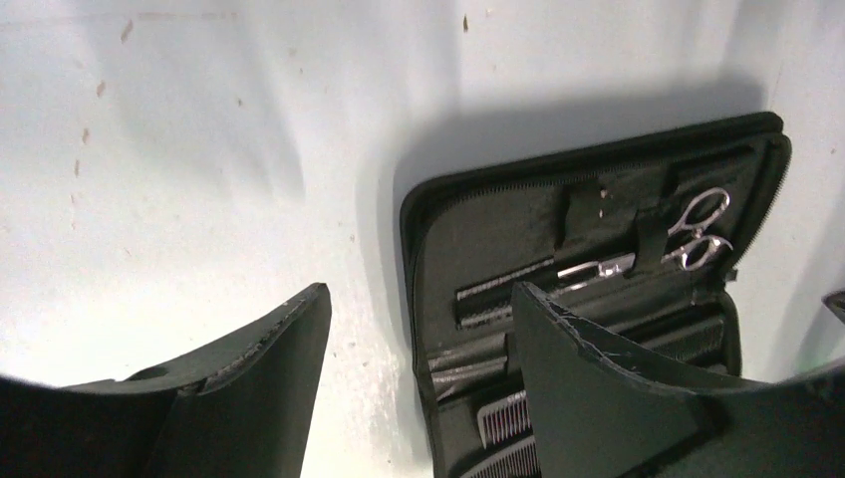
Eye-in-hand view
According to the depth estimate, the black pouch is 0.196 m from the camera.
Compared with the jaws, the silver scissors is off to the right.
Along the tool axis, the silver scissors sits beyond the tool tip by 0.074 m.
